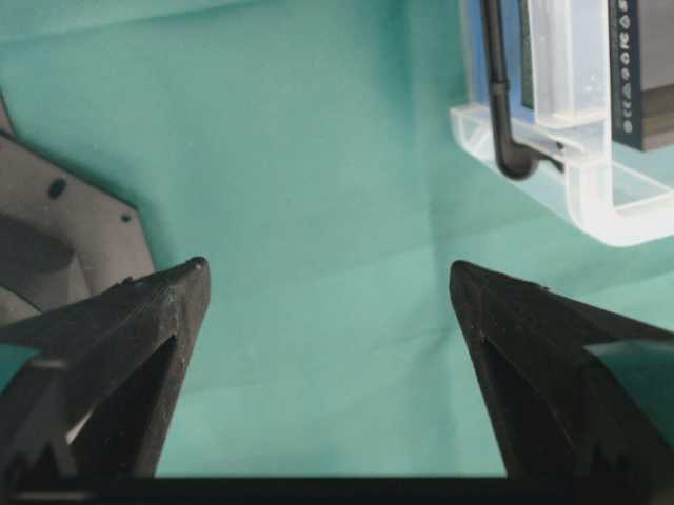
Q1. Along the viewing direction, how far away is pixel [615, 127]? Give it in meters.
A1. Depth: 0.350 meters.

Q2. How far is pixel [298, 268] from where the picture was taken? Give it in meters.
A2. Somewhere near 0.448 meters.

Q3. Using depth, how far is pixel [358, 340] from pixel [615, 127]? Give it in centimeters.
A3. They're about 22.2 centimeters apart.

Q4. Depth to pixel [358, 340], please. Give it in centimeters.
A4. Approximately 47.7 centimeters.

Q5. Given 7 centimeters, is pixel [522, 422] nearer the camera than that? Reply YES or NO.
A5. NO

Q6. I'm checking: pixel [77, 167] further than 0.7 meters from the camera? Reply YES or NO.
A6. NO

